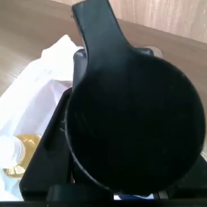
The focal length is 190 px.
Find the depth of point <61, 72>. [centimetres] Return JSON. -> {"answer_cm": 38.0}
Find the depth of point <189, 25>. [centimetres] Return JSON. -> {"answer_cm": 38.1}
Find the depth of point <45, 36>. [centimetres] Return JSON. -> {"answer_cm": 51.3}
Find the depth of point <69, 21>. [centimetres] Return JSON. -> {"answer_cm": 52.3}
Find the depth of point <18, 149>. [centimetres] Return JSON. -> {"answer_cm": 23.8}
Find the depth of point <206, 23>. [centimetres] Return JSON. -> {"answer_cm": 36.0}
